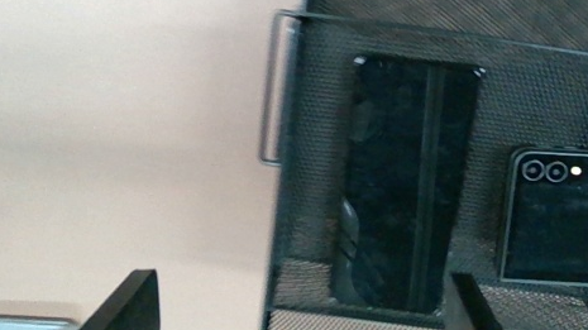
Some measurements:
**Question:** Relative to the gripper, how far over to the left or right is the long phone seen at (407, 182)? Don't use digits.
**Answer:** five centimetres right

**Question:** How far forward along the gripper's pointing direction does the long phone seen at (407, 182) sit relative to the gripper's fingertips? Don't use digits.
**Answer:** twelve centimetres

